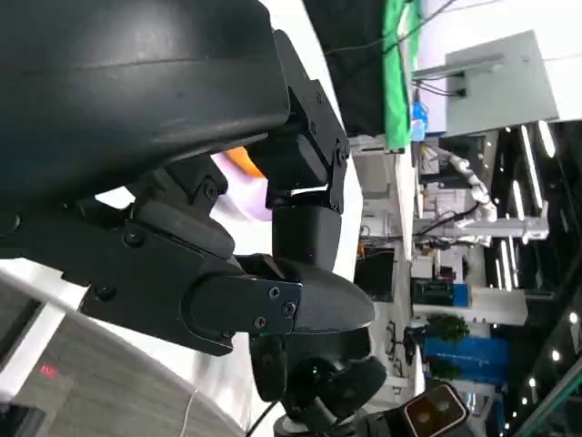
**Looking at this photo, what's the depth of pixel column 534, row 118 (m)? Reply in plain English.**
The estimated depth of pixel column 534, row 118 from the camera is 1.254 m.

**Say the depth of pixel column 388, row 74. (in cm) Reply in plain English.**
Pixel column 388, row 74 has a depth from the camera of 88.8 cm.

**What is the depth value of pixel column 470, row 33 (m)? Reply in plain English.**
The camera is separated from pixel column 470, row 33 by 1.959 m.

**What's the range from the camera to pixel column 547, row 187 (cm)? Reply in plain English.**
The camera sees pixel column 547, row 187 at a depth of 399.7 cm.

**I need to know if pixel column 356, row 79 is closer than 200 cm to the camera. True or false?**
True.

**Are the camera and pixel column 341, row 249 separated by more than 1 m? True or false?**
False.

